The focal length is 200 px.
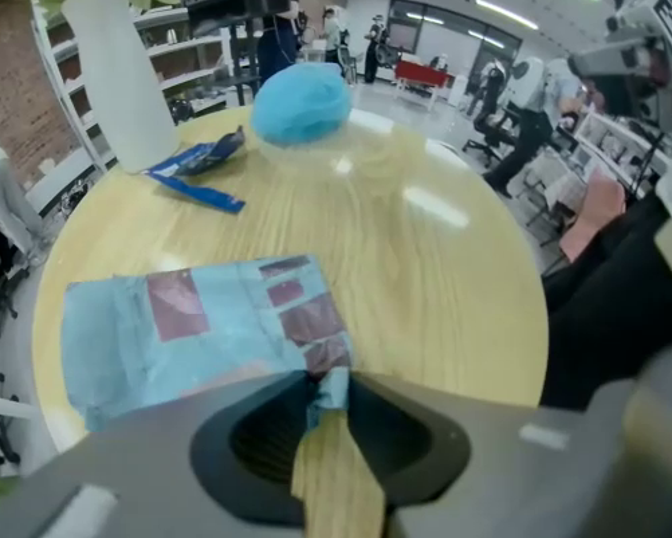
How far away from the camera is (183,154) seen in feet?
0.605

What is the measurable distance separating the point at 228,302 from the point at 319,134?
0.804ft

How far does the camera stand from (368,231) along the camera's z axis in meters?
0.170

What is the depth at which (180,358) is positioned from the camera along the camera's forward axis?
10.3cm

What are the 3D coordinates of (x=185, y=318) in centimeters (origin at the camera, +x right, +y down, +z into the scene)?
(-10.0, 3.3, 11.3)

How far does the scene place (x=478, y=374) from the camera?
117 millimetres

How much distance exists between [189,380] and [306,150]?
0.851 feet

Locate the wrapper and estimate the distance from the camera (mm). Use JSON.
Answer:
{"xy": [200, 326], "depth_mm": 113}

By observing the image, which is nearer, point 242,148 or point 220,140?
point 220,140

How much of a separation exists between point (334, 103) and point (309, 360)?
0.970 ft

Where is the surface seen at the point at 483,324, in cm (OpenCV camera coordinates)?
(11.6, 4.3, 13.8)

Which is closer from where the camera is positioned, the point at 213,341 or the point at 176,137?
the point at 213,341

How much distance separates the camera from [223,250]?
0.471 feet

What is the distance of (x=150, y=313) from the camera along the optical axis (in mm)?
108

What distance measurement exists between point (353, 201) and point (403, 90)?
6.043m

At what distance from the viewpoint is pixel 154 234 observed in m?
0.142

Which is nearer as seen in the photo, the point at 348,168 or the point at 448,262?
the point at 448,262

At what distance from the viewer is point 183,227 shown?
14.9 centimetres
